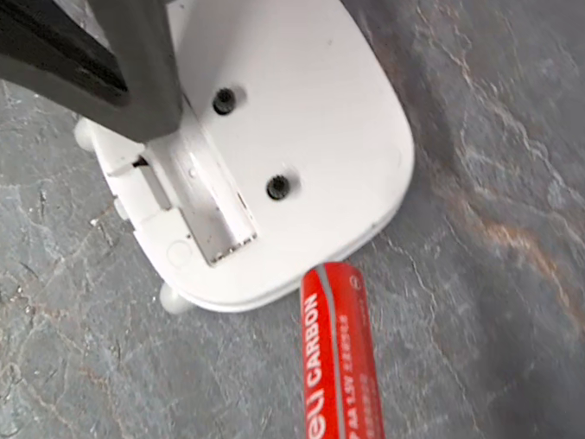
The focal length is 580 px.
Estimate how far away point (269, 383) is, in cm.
20.2
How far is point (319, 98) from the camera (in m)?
0.185
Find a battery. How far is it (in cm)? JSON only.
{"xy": [342, 393], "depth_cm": 9.8}
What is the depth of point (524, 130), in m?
0.234
